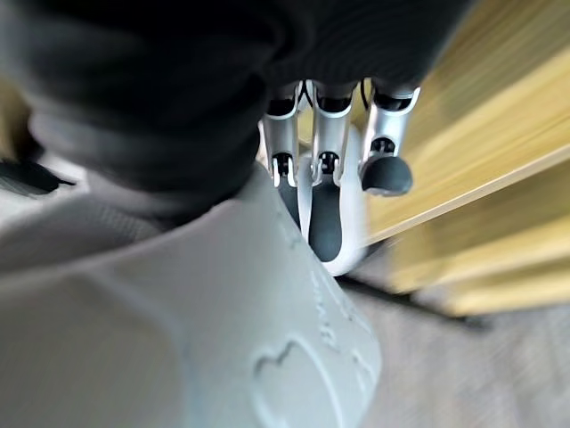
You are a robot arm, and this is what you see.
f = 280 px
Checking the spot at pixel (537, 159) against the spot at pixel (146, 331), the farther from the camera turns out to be the spot at pixel (537, 159).
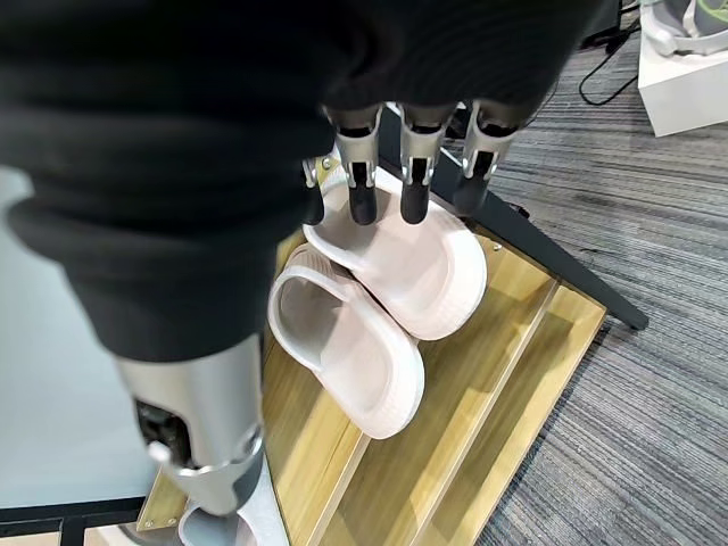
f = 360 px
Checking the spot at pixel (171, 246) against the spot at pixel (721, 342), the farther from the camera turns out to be the spot at pixel (721, 342).
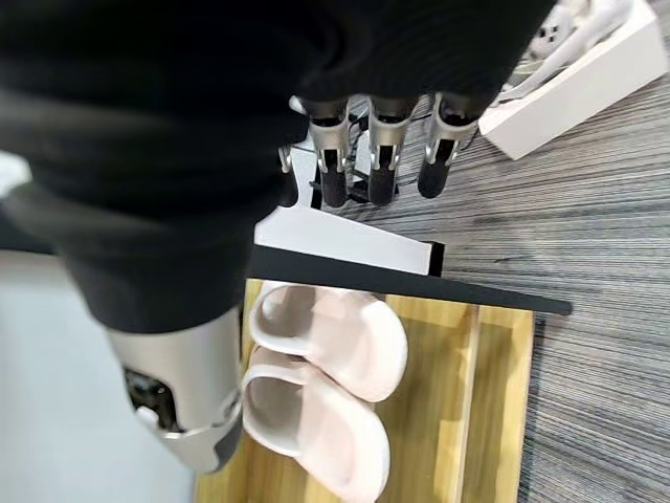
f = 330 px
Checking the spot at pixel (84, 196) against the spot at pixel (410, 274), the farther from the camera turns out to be the spot at pixel (410, 274).
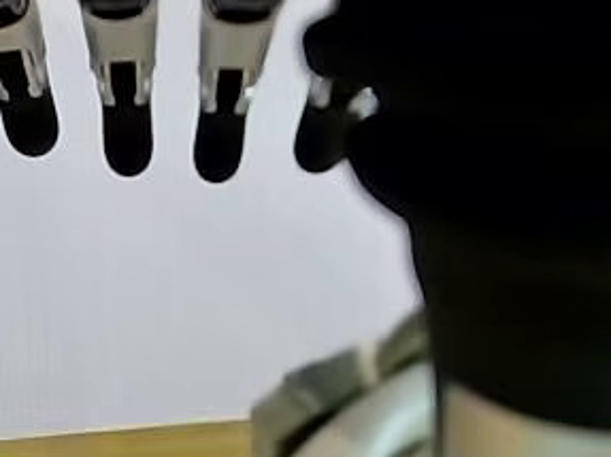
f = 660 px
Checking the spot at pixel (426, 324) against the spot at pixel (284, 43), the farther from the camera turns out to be the spot at pixel (284, 43).
